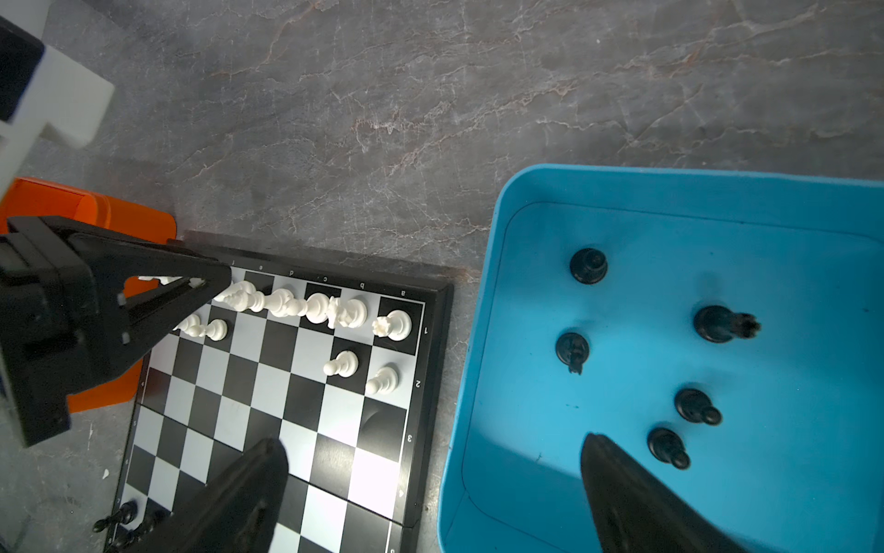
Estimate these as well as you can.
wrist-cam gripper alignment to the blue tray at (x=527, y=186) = right 5.2 cm and up 5.3 cm
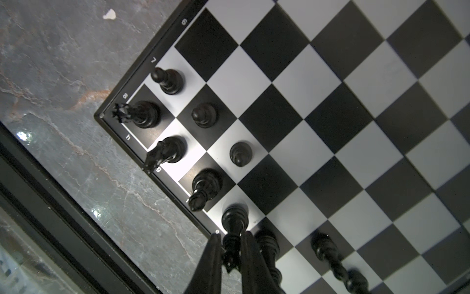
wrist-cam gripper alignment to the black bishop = left 1.5 cm and up 1.7 cm
